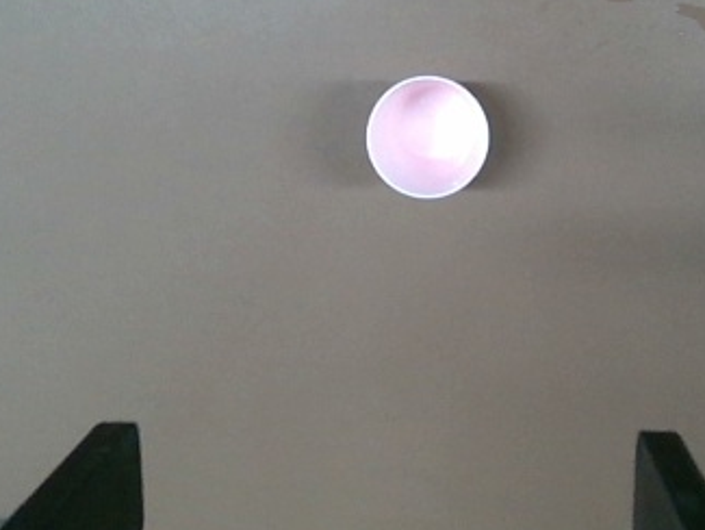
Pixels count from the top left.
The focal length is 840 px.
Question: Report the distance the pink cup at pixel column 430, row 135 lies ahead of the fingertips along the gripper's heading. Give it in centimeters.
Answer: 44.7 cm in the pointing direction.

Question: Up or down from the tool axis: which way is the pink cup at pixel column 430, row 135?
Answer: It's up in the gripper's frame.

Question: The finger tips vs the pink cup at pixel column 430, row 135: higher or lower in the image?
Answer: The finger tips are lower in the image.

